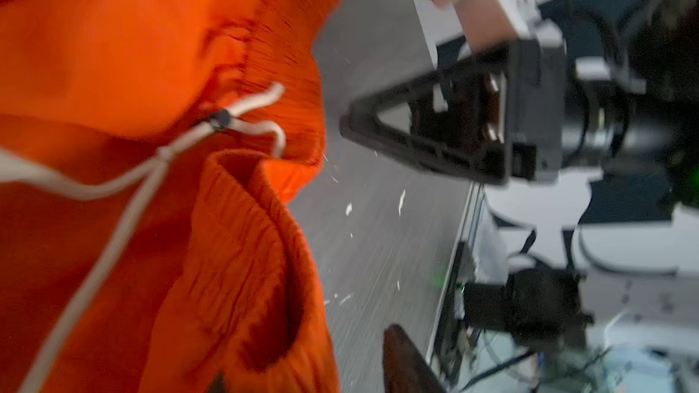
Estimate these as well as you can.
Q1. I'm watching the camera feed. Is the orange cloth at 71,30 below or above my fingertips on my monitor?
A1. In the photo, the orange cloth at 71,30 is above the fingertips.

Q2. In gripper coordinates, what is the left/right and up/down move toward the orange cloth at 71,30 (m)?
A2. Go 0.077 metres to the left and 0.082 metres up.

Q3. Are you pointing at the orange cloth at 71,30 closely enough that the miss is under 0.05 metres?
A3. no

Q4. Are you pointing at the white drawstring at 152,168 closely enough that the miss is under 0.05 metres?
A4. no

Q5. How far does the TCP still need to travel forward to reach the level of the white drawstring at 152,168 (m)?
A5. Close to 0.062 metres.

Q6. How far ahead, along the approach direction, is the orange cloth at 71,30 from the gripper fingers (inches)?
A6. 1.7 inches along the approach axis.

